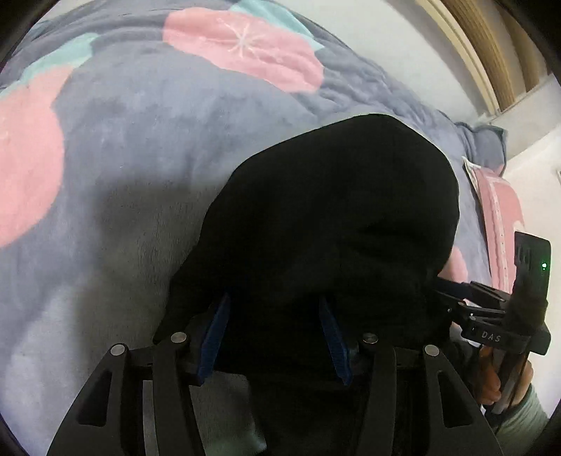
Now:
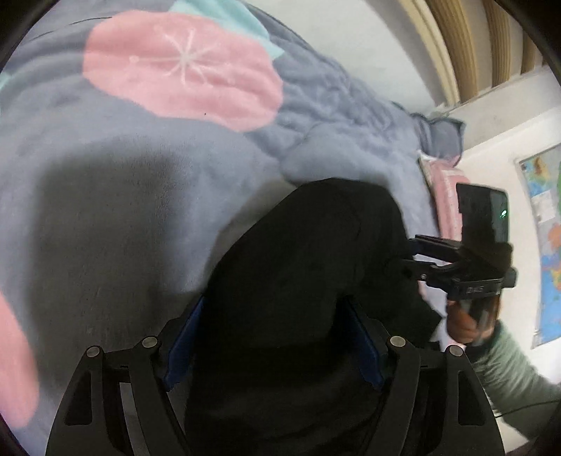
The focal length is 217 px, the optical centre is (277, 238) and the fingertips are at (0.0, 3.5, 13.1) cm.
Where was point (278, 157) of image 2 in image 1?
[317, 115]
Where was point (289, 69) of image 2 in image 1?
[329, 58]
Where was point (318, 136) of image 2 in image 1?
[355, 110]
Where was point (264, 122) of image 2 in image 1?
[306, 90]
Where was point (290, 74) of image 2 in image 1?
[329, 61]
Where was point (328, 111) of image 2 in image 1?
[366, 96]
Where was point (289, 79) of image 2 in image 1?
[329, 66]
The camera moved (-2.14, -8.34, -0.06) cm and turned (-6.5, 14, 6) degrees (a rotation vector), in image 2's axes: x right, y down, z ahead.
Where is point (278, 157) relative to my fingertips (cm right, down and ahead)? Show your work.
In image 1: (317, 115)
Lens distortion: too large to triangulate
Depth by eye ≈ 19.0 cm
Right of the camera ≈ 0.2 cm
Down from the camera ≈ -7.4 cm
From the fingertips = (right, down, depth) − fingertips = (0.2, -7.4, 19.0) − (0.0, 3.5, 13.1) = (0.2, -10.9, 5.9) cm
If I closed now, would that point be between the fingertips? no
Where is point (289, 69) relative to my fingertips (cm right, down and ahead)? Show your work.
In image 1: (329, 58)
Lens distortion: too large to triangulate
Depth by eye ≈ 21.9 cm
Right of the camera ≈ 1.6 cm
Down from the camera ≈ -22.0 cm
From the fingertips = (right, down, depth) − fingertips = (1.6, -22.0, 21.9) − (0.0, 3.5, 13.1) = (1.6, -25.5, 8.8) cm
If I closed now, would that point be between the fingertips? no
